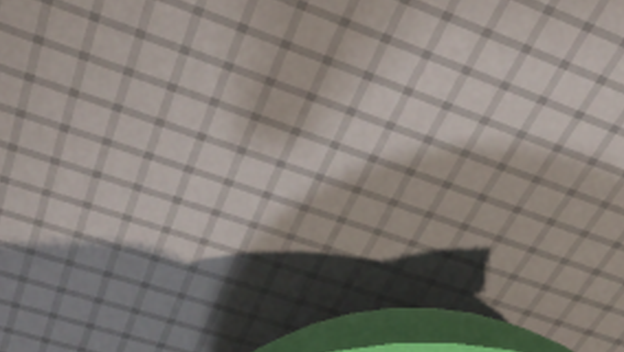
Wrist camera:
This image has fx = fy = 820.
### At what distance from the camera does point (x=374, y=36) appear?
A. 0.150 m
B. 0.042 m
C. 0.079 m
A. 0.150 m

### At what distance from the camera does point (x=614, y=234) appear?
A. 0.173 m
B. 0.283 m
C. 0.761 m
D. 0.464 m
A. 0.173 m

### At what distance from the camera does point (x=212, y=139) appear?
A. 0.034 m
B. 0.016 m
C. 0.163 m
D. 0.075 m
C. 0.163 m

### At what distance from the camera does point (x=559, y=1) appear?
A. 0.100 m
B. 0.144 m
B. 0.144 m

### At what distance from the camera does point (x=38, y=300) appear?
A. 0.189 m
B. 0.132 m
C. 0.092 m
A. 0.189 m

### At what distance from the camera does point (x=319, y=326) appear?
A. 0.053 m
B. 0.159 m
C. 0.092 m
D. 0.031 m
B. 0.159 m

